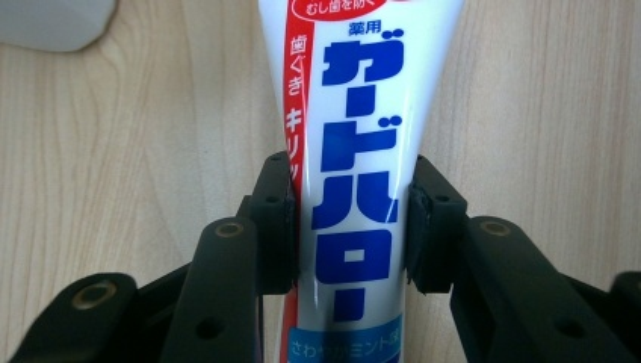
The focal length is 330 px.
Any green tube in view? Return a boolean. false
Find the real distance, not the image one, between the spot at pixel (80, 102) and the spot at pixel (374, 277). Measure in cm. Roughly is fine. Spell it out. fourteen centimetres
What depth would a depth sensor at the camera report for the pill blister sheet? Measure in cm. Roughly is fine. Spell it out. pill blister sheet not found
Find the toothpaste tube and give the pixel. (356, 150)
